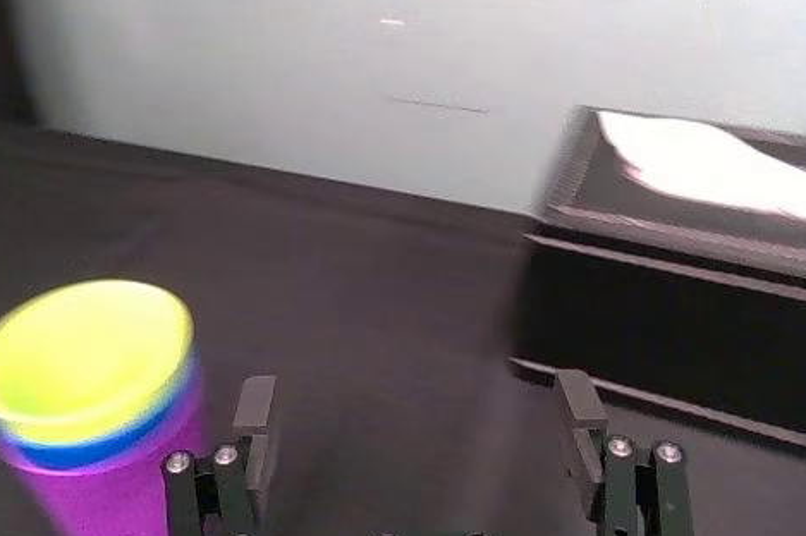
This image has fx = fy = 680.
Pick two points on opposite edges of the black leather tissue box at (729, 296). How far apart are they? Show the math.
Physical size ~ 14.5 cm
Opposite edges: (711, 420), (754, 129)
Size in the image = sqrt((754 - 711)**2 + (420 - 129)**2) = 294 px
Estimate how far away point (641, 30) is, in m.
0.616
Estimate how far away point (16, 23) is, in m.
0.826
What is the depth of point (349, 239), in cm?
44.4
